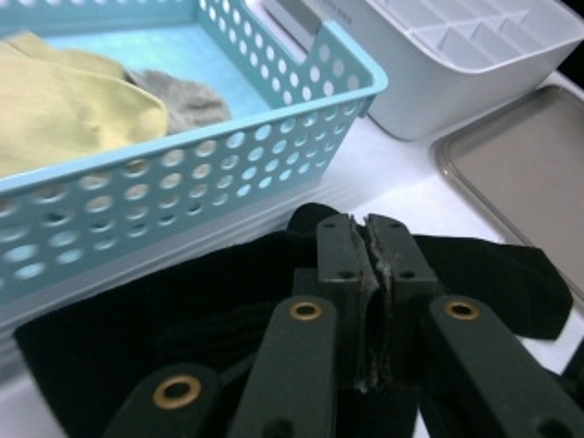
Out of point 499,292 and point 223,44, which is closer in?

Point 499,292

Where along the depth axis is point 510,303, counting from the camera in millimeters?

~234 mm

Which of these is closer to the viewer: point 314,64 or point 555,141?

Point 314,64

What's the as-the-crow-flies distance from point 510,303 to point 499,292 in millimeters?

~9 mm

